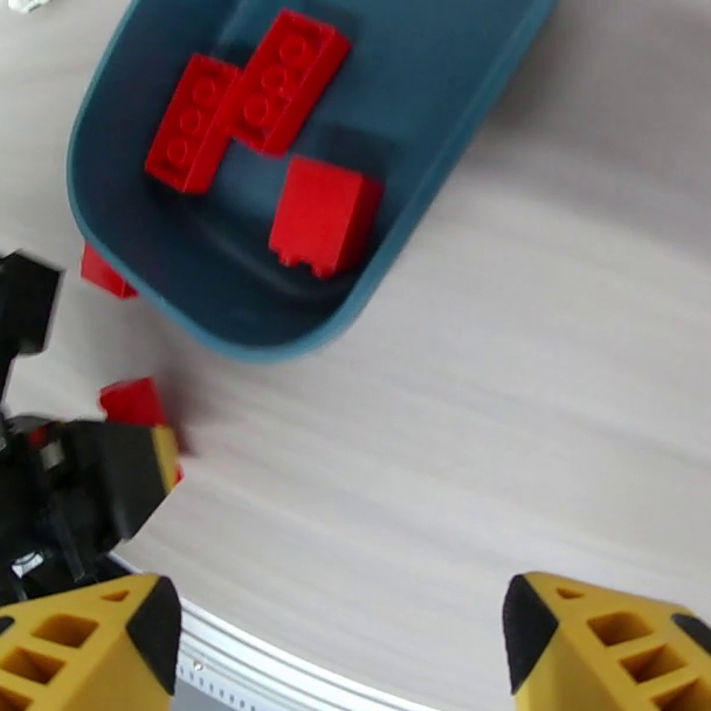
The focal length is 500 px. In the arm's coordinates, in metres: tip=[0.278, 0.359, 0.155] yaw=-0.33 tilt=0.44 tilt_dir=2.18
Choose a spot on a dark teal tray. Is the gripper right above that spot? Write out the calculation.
Dark teal tray: at (429, 64)
Spot straight below the gripper: (467, 405)
Gap right in the image ~ -0.014 m
Gap up in the image ~ 0.153 m
Image right, in the arm's axes = (cos(yaw), sin(yaw)) = (cos(-0.33), sin(-0.33)) = (0.946, -0.324)
Image up, in the arm's axes = (-sin(yaw), cos(yaw)) = (0.324, 0.946)
Move = gap right * image right + gap up * image up = -0.014 * (0.946, -0.324) + 0.153 * (0.324, 0.946) = (0.036, 0.149) m
Target = tip + move = (0.278, 0.359) + (0.036, 0.149) = (0.314, 0.508) m
Distance to move = sqrt(0.036**2 + 0.149**2) = 0.153 m
Lined up (within 0.02 m)? 0.153 >= 0.02, so no
